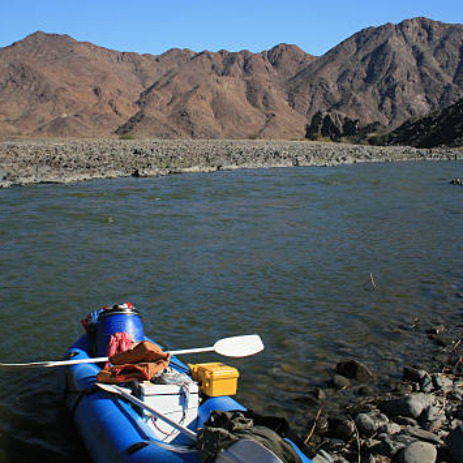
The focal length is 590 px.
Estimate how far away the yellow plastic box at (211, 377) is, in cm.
450.4
